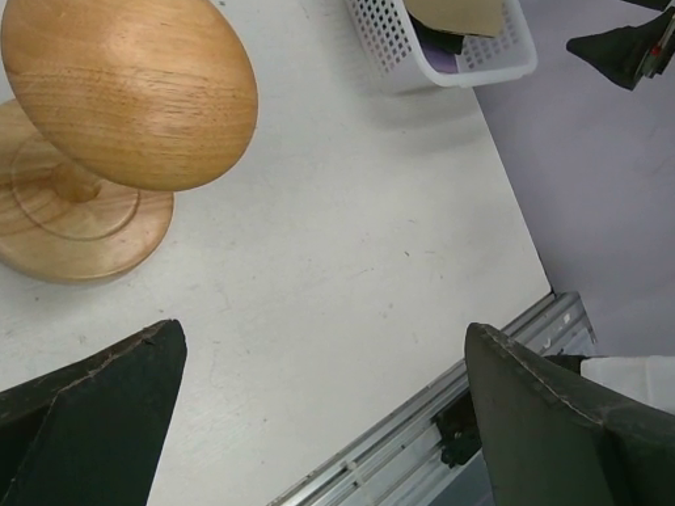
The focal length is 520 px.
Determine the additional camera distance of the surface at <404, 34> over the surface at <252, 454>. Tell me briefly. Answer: I'd say 4.6 in.
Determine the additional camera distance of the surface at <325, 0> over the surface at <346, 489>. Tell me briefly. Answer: I'd say 5.6 in.
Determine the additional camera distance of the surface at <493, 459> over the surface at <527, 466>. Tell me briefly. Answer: I'd say 0.9 in.
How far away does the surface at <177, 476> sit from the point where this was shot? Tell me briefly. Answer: 16.6 in or so.
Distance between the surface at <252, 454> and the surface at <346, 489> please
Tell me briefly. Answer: That's roughly 4.5 in.
